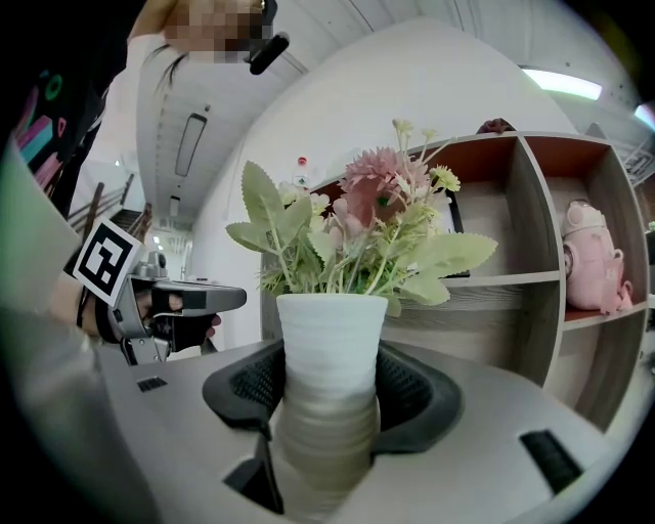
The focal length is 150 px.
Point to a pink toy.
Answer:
[587,256]

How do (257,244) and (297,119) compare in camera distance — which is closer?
(257,244)

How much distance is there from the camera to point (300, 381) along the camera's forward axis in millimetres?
76

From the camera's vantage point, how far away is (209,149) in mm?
1662

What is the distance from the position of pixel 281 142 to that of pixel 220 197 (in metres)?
1.308

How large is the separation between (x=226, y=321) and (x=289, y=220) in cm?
126.6

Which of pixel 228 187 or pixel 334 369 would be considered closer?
pixel 334 369

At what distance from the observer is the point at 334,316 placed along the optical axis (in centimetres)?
7.2

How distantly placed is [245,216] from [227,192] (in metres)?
0.793

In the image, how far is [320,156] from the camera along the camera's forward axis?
0.552m

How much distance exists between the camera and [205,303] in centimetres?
14.0

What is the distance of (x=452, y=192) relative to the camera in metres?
0.281

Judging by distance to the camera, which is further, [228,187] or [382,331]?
[228,187]

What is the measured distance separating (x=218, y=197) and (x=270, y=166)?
139.6cm

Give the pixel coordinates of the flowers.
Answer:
[379, 215]

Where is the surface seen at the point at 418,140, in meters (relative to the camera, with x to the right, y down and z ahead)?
(0.251, -0.335, 0.335)

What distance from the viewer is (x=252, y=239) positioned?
104mm

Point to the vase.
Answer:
[331, 348]

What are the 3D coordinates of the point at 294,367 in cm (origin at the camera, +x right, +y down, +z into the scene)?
(-2.0, 6.3, 7.8)

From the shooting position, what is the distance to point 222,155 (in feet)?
5.988
